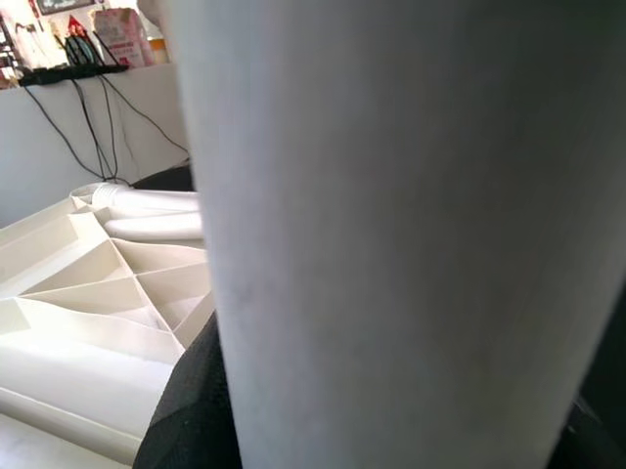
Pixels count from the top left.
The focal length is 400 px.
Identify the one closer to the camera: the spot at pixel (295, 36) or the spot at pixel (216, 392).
spot at pixel (295, 36)
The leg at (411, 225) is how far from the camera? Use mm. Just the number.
47
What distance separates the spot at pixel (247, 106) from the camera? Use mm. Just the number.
46
